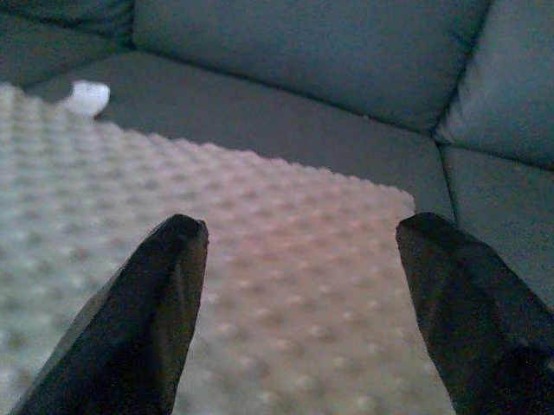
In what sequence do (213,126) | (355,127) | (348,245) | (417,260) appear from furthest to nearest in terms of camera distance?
(355,127)
(213,126)
(348,245)
(417,260)

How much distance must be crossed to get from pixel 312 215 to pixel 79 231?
0.143 metres

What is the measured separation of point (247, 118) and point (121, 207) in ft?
0.894

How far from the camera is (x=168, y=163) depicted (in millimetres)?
266

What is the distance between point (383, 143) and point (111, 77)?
0.381 meters

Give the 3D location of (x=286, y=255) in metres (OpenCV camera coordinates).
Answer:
(0.005, 0.030, 0.204)

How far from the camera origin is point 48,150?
0.250 m

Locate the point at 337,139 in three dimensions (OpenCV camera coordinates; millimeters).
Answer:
(77, -84, 465)

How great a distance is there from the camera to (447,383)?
7.4cm

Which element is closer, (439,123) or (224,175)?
(224,175)

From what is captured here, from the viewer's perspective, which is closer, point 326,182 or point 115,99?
point 326,182

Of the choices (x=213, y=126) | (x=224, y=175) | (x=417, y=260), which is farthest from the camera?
(x=213, y=126)

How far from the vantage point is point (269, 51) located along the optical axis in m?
0.539

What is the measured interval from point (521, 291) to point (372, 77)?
1.716ft

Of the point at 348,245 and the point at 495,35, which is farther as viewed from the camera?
the point at 495,35

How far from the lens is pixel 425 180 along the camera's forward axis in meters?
0.442

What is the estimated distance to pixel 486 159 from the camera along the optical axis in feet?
1.680

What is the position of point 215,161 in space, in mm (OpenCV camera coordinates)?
(-50, -34, 279)

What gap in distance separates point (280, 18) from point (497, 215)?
39.8 centimetres

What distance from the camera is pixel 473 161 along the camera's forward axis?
0.503m

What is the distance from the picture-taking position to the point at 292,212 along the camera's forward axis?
0.804 ft

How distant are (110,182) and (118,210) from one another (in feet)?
0.110

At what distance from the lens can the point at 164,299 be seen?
64 mm
